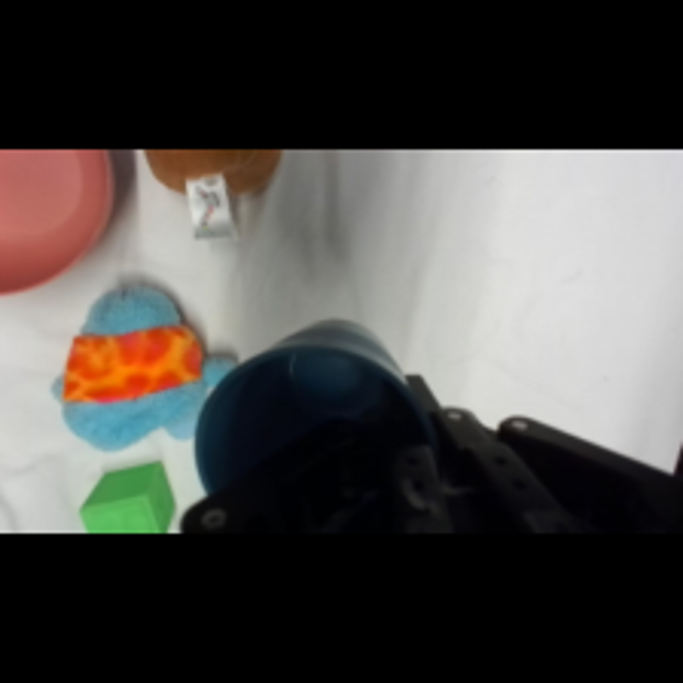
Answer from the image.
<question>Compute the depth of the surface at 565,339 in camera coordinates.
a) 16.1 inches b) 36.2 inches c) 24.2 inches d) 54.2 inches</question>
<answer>a)</answer>
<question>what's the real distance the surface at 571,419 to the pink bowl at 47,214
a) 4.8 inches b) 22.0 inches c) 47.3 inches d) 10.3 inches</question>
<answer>b)</answer>
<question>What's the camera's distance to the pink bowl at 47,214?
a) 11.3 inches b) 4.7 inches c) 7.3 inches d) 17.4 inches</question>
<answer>a)</answer>
